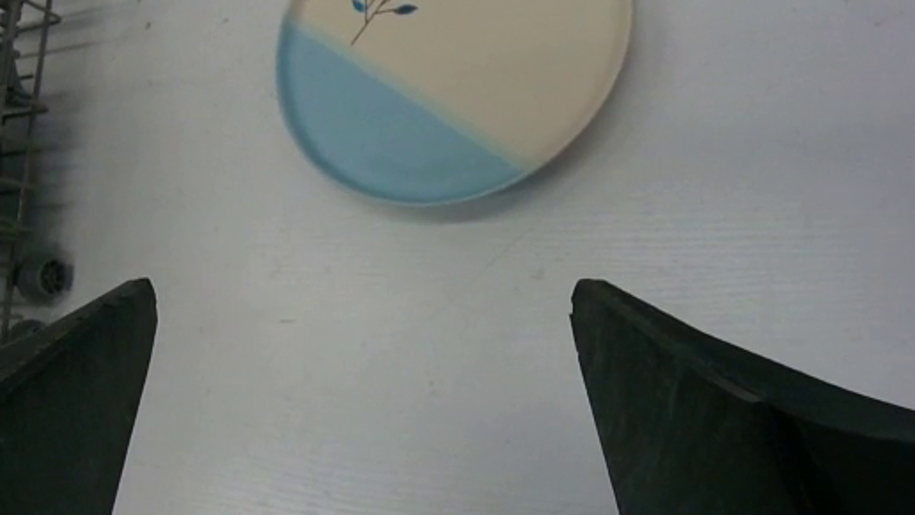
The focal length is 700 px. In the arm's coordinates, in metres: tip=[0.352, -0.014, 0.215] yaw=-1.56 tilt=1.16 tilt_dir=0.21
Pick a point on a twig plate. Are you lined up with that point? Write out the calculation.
Twig plate: at (458, 25)
Spot straight below the gripper: (551, 348)
Gap right in the picture ≈ -0.037 m
Gap up in the picture ≈ 0.183 m
Picture right, in the arm's axes = (cos(yaw), sin(yaw)) = (cos(-1.56), sin(-1.56)) = (0.011, -1.000)
Picture up, in the arm's axes = (-sin(yaw), cos(yaw)) = (1.000, 0.011)
Move = gap right × picture right + gap up × picture up = -0.037 × (0.011, -1.000) + 0.183 × (1.000, 0.011) = (0.183, 0.039) m
Goal = tip + move = (0.352, -0.014) + (0.183, 0.039) = (0.535, 0.025) m
Length of the move = √(0.183² + 0.039²) = 0.187 m
Lined up (within 0.02 m)? 0.187 ≥ 0.02, so no
